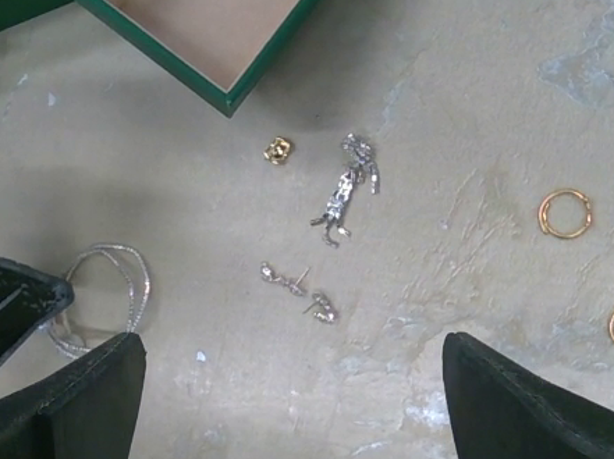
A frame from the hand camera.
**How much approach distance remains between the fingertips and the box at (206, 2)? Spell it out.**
sixteen centimetres

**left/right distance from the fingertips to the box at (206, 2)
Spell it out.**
four centimetres left

